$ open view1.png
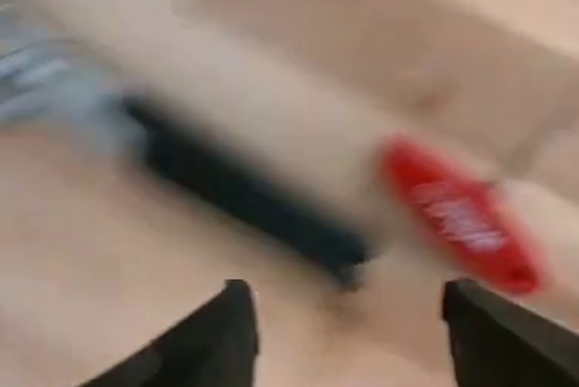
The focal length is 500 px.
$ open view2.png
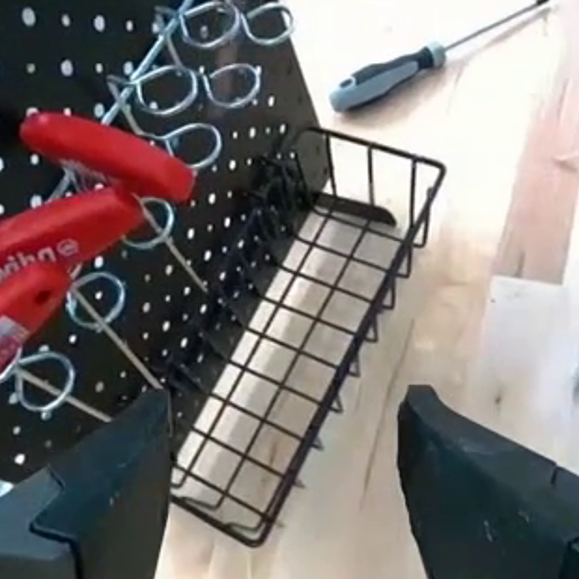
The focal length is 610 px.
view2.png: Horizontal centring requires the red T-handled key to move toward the right.
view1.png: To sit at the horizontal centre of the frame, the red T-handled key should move left.
